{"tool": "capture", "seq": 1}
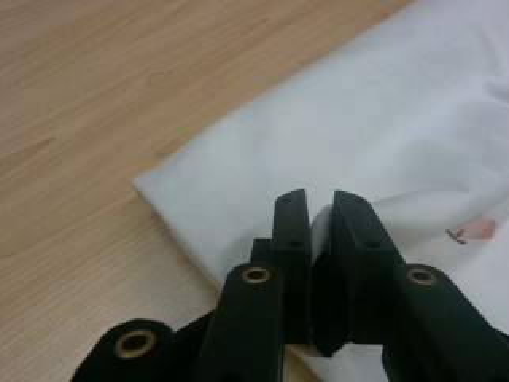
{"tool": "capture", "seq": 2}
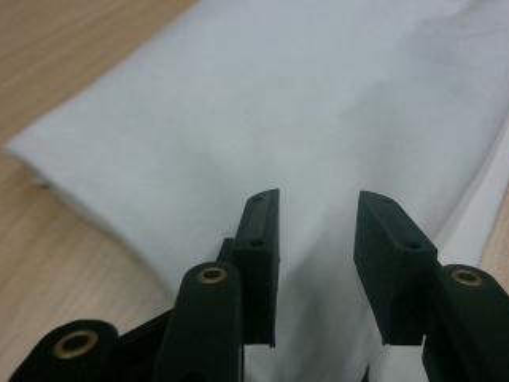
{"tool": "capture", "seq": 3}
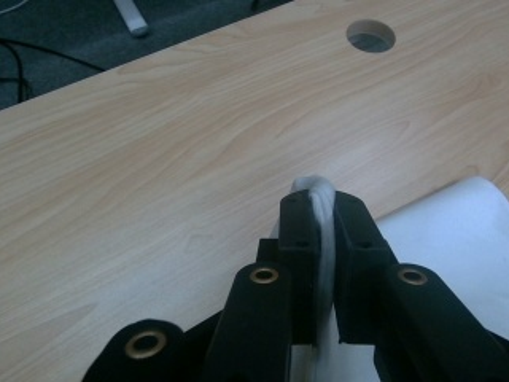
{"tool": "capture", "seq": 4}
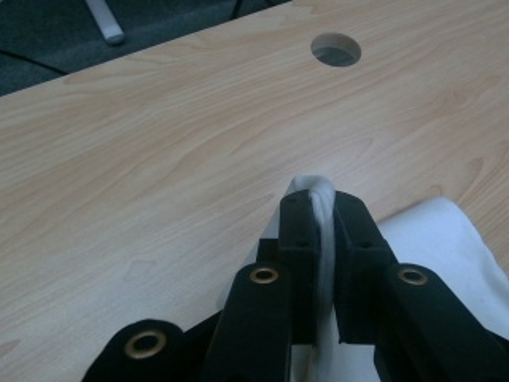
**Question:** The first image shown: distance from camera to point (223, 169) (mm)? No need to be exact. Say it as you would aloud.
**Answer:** one hundred sixty-two millimetres

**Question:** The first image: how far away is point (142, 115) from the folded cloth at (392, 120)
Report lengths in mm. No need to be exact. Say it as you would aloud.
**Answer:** one hundred forty-five millimetres

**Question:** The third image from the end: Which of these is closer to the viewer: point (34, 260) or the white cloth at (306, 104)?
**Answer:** point (34, 260)

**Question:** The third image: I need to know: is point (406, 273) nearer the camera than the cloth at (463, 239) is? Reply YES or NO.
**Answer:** YES

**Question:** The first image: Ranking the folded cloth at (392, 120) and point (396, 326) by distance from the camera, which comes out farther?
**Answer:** the folded cloth at (392, 120)

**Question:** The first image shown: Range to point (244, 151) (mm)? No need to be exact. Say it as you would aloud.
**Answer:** one hundred sixty-six millimetres

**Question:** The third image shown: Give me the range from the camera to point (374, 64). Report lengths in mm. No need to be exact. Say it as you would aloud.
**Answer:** three hundred twenty millimetres

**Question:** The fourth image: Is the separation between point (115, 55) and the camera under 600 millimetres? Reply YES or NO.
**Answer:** NO

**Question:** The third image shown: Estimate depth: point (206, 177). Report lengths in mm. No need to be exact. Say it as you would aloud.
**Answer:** two hundred seventy-two millimetres

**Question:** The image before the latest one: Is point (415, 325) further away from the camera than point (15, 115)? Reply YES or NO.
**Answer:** NO

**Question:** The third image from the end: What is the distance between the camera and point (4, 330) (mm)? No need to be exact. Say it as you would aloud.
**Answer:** one hundred twenty-eight millimetres

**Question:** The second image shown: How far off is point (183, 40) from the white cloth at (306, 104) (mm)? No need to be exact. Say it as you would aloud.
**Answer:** eighty millimetres

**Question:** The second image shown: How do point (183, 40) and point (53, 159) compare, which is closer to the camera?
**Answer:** point (53, 159)

